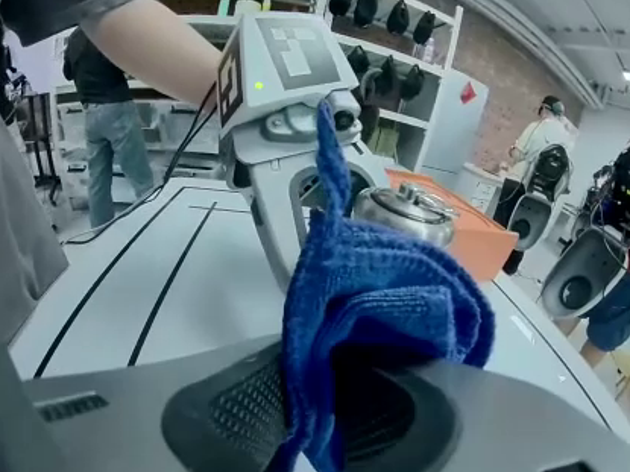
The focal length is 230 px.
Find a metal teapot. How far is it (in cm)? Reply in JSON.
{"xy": [406, 213], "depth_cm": 10.8}
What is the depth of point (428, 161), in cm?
188.8
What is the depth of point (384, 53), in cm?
134.0
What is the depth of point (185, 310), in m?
0.178
